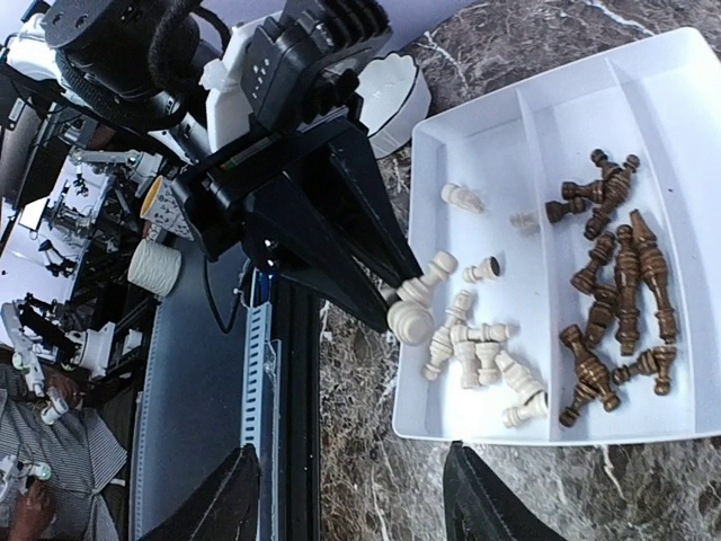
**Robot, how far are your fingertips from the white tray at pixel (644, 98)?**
31.6 centimeters.

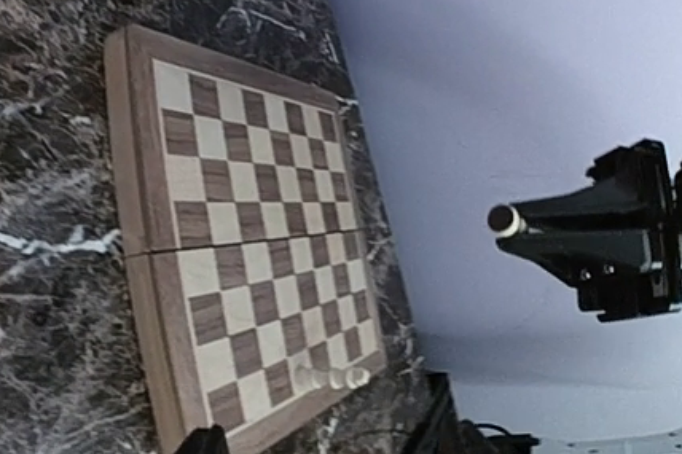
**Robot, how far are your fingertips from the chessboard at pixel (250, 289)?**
28.3 centimeters.

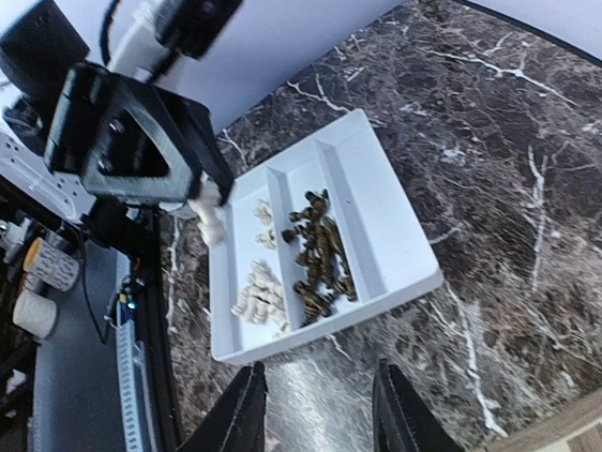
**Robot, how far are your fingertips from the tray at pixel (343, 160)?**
41.9 centimeters.

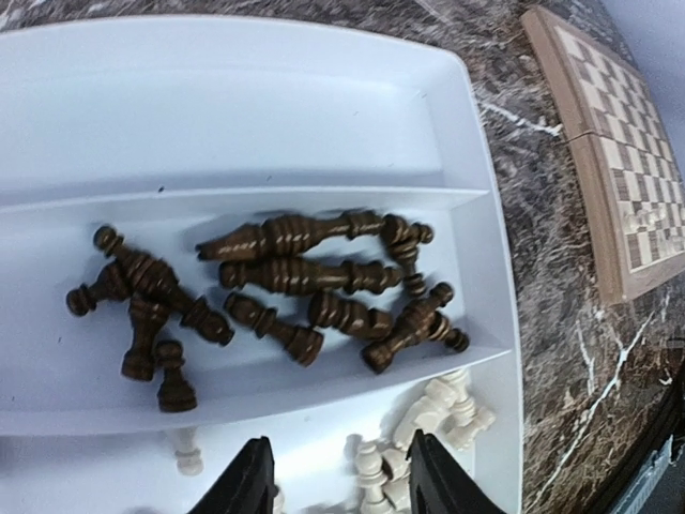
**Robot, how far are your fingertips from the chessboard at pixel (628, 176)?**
35.1 centimeters.

